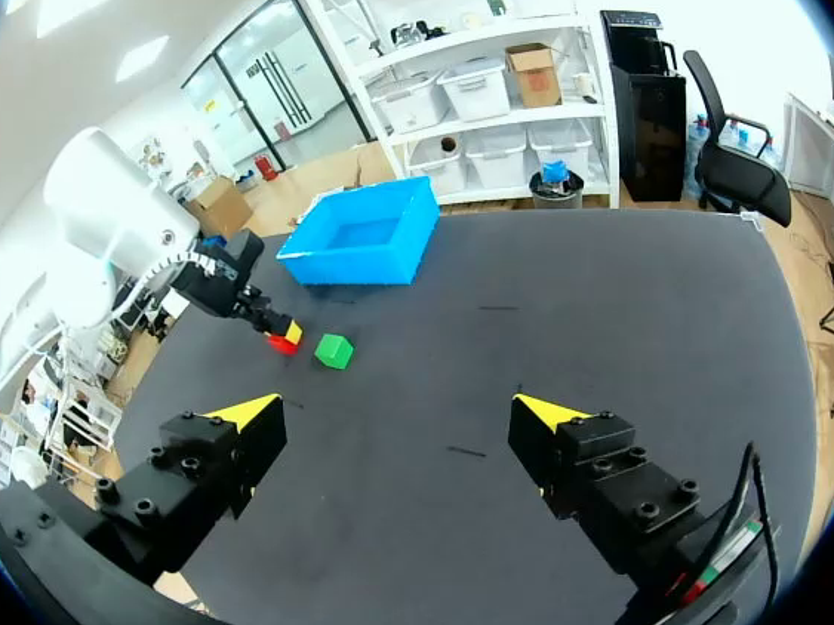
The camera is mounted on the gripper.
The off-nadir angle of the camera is 44 degrees.
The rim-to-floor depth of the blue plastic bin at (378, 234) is 6.9 centimeters.
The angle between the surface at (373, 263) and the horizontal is 88 degrees.
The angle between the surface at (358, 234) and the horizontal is 3 degrees.
